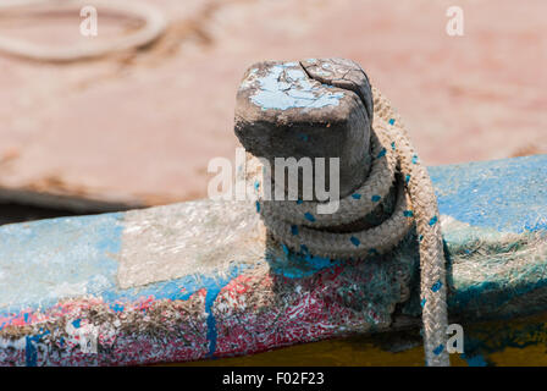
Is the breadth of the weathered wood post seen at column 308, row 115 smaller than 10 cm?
Yes
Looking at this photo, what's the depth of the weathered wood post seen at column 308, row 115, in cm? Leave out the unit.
63.7
